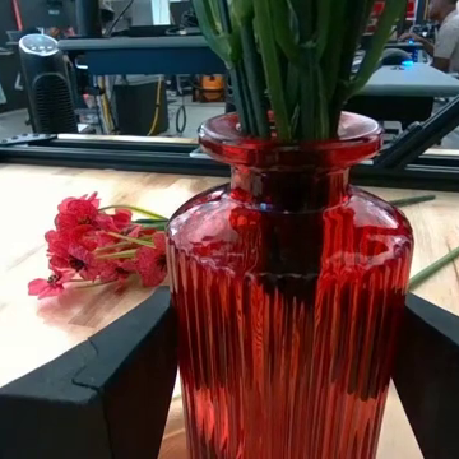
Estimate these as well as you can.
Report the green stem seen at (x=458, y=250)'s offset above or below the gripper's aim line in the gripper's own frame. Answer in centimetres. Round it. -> It's 6 centimetres down.
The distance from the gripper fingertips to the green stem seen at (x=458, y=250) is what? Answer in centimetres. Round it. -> 24 centimetres away.
